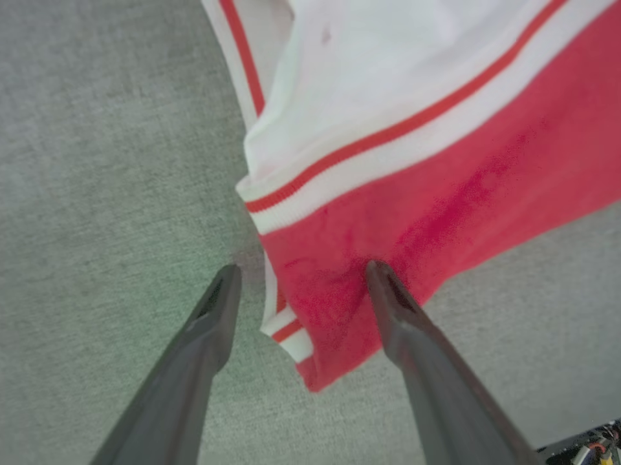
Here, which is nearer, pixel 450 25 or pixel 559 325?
pixel 450 25

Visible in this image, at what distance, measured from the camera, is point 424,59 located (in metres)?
0.10

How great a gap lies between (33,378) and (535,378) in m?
0.21

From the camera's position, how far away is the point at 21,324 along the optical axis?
0.11m

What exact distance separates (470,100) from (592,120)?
48mm

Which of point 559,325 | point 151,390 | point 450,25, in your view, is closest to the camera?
point 151,390

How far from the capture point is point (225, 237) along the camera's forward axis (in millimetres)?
110

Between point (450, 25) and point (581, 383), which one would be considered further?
point (581, 383)

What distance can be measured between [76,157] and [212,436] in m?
0.12

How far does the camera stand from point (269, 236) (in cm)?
10.7

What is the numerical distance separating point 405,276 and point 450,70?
71mm

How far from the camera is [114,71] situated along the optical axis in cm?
9.8

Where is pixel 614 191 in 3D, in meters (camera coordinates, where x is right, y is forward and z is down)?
(0.118, 0.119, -0.016)

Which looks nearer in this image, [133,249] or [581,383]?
[133,249]

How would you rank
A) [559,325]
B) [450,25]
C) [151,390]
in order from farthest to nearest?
1. [559,325]
2. [450,25]
3. [151,390]

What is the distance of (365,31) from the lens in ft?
0.30

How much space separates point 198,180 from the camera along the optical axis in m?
0.11

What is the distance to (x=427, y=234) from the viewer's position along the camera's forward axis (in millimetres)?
114

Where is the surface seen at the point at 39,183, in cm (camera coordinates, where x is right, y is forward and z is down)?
(-9.1, 10.3, -1.6)

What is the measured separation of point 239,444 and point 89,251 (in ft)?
0.32

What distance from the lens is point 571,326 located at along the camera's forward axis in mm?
138

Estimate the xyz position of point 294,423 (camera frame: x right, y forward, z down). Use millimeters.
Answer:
(-7, 135, 80)
